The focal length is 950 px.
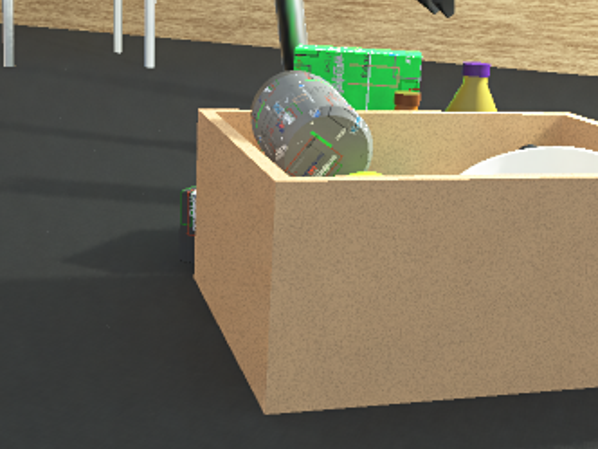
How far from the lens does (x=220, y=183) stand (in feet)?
2.67

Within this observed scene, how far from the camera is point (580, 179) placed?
0.70 metres

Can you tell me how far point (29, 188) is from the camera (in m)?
1.27

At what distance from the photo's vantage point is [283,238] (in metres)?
0.65

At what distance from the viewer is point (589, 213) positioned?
70.7cm

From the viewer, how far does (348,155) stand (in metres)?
0.79

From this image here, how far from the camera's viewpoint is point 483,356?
71.6cm

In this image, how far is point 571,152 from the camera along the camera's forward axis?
33.94 inches

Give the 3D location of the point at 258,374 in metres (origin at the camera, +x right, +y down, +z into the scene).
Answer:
(-0.030, 0.109, 0.695)

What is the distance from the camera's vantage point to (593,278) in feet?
2.37

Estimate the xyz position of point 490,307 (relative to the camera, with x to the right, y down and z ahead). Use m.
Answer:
(0.142, 0.061, 0.706)

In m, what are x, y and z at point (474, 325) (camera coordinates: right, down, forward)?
(0.130, 0.075, 0.706)
